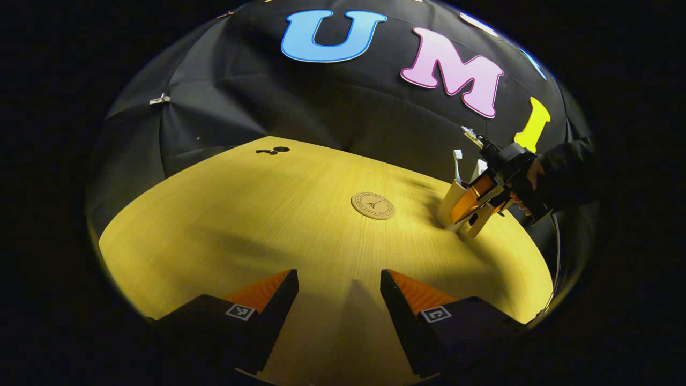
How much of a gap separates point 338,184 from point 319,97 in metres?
0.331

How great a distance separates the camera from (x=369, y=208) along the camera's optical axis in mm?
319

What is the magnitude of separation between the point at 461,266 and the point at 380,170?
37.5 centimetres

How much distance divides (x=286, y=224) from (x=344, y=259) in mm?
101

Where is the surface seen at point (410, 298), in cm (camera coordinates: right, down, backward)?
(4.6, 7.6, -9.2)

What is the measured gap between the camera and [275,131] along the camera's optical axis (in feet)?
1.776

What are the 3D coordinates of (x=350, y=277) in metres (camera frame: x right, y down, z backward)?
(0.010, 0.107, -0.189)

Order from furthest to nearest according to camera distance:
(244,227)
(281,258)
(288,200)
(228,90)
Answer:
(228,90)
(288,200)
(244,227)
(281,258)

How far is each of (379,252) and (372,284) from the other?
61 mm

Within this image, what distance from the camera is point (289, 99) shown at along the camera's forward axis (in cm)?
44.8

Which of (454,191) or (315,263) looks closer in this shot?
(315,263)

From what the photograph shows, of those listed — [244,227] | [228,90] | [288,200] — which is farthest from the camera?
[228,90]

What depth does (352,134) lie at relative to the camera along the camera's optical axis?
523 millimetres

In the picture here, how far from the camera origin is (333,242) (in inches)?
9.17

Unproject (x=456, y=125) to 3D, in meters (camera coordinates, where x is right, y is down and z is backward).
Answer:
(0.369, -0.270, -0.415)

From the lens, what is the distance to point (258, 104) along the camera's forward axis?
448 millimetres

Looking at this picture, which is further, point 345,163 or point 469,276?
point 345,163

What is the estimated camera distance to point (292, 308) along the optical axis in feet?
0.450

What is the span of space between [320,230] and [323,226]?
0.035ft

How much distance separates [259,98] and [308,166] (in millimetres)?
349

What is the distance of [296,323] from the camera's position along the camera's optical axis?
0.123 metres

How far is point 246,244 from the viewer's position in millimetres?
192

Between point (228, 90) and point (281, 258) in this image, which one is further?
point (228, 90)
